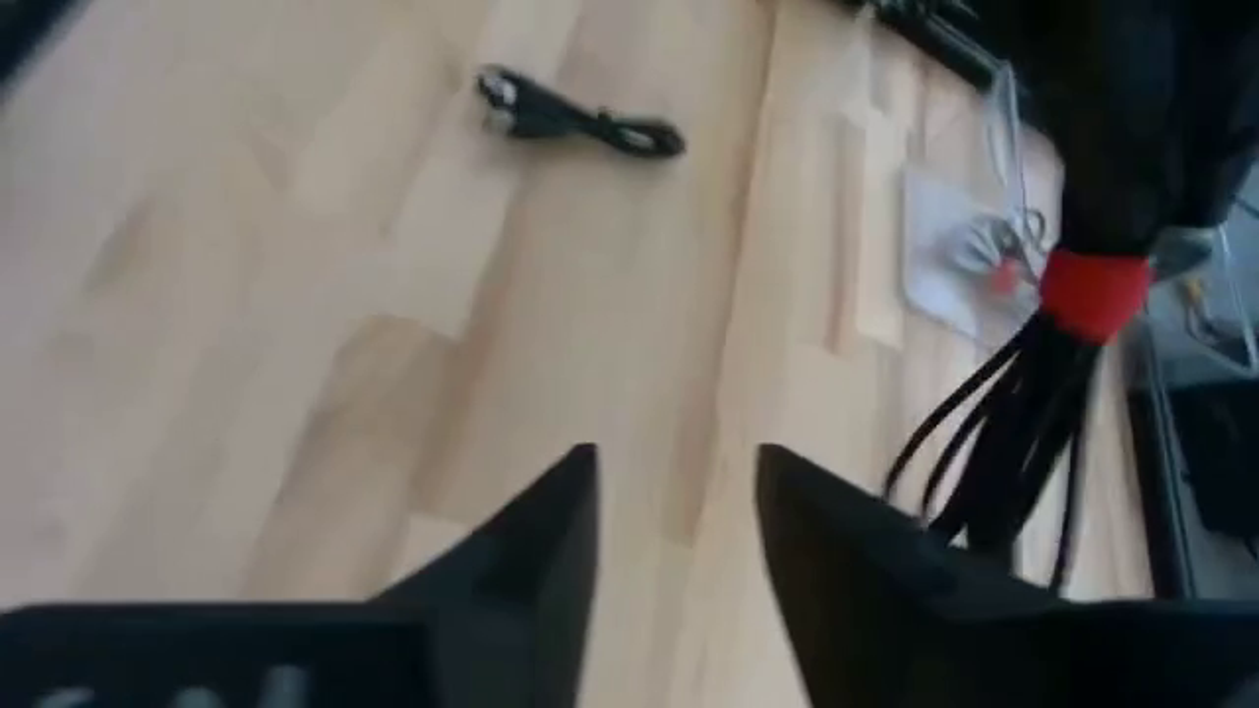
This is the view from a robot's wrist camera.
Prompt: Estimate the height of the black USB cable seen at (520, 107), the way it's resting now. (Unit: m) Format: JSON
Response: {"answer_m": 0.020}

